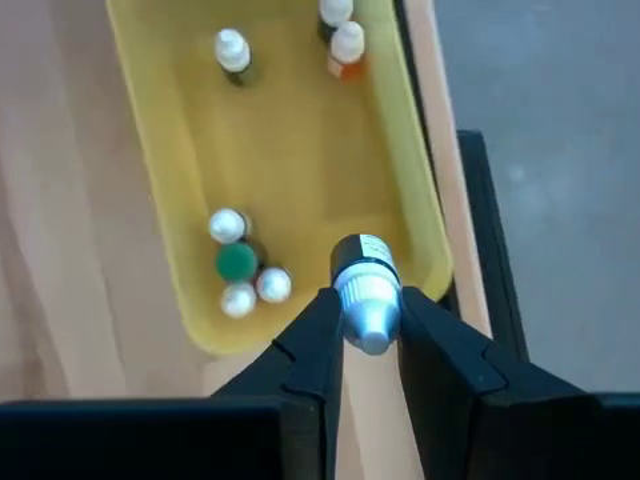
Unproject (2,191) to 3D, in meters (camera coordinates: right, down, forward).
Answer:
(-0.186, -0.028, 0.258)

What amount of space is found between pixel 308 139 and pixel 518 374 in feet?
0.715

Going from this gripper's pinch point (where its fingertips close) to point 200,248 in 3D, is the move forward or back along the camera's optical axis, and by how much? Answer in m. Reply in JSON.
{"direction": "forward", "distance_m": 0.130}

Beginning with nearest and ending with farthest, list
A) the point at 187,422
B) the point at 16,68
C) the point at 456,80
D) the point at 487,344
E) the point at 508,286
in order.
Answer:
the point at 187,422 < the point at 487,344 < the point at 16,68 < the point at 508,286 < the point at 456,80

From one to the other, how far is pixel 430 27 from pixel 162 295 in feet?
0.751

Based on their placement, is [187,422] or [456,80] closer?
[187,422]

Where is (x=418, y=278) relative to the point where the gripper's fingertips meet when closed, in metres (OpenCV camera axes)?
(0.038, 0.002, 0.122)

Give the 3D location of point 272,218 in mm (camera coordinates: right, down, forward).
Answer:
(-28, -13, 263)

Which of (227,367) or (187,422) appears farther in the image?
(227,367)

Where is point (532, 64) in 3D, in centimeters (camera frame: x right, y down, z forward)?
(56.1, -46.2, 111.0)

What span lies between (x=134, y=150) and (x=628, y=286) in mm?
1299

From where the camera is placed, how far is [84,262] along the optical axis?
0.261 metres

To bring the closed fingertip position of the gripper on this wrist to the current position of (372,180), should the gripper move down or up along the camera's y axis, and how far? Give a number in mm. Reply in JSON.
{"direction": "up", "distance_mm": 55}

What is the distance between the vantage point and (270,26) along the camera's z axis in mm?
261

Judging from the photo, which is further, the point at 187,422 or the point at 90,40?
the point at 90,40

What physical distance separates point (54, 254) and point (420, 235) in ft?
0.700

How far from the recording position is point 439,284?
20.5 centimetres

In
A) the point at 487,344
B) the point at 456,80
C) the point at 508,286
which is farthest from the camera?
the point at 456,80

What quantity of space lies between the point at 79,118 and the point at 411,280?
21.5 centimetres

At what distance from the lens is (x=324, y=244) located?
264mm

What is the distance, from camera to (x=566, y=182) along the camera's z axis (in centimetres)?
112.0

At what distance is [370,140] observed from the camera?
0.263m

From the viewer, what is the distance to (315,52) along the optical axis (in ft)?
0.858

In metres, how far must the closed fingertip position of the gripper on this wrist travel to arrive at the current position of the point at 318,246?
0.157

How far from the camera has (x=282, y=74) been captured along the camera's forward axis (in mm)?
262

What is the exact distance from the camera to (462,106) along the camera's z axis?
3.622 feet

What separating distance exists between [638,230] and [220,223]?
1291mm
